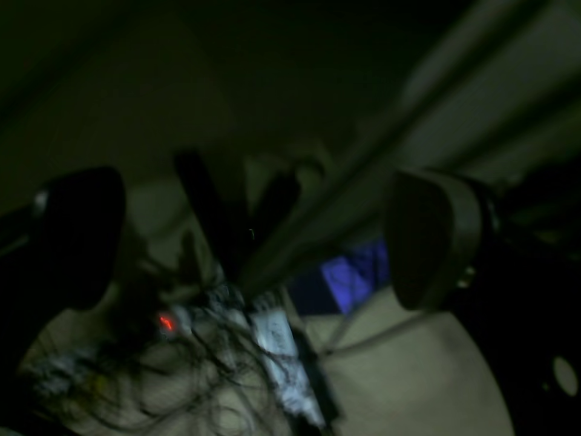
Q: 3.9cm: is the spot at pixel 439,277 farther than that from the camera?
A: yes
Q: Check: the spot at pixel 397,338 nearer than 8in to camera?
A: no
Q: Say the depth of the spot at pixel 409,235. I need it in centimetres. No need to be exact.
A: 8cm
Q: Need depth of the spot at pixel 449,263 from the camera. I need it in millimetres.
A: 67mm
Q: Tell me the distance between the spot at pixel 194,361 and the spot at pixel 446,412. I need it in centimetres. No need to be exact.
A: 29cm
